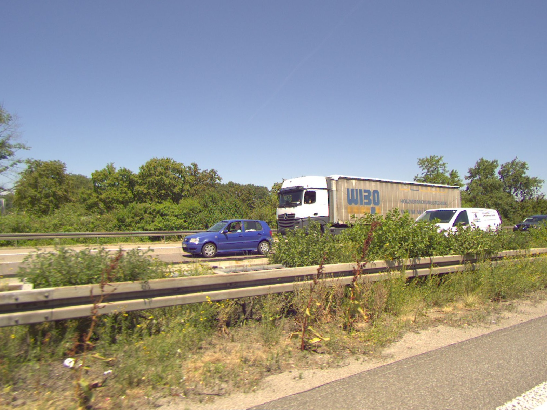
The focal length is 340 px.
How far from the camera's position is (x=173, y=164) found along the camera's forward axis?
58.0m

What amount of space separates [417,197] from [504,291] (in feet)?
66.5

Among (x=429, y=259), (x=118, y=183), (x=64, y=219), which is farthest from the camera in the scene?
(x=118, y=183)

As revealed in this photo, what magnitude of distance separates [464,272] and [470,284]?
0.79 ft

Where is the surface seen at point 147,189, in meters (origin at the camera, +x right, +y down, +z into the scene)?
(-21.11, -2.56, 55.32)

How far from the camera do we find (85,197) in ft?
181

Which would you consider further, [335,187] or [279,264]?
[335,187]

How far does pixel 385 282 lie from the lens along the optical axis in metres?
4.83

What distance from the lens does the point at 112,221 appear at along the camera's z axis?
75.6 ft

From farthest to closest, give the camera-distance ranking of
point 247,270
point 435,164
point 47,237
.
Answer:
point 435,164 → point 247,270 → point 47,237

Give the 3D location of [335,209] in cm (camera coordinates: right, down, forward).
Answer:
(373, 30, 2071)

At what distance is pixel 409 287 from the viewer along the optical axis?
5.34m

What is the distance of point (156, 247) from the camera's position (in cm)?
1581

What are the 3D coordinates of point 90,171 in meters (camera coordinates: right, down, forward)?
(-28.79, -5.03, 51.86)

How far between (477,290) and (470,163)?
184ft

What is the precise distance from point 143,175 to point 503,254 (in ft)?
183

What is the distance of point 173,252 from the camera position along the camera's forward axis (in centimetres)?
1347

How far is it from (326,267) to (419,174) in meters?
46.1

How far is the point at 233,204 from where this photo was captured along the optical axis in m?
28.3

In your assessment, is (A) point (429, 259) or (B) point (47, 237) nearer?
(B) point (47, 237)

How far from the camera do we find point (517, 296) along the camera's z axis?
6074 mm

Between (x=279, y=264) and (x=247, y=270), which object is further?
(x=279, y=264)

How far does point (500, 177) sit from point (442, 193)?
3849 cm
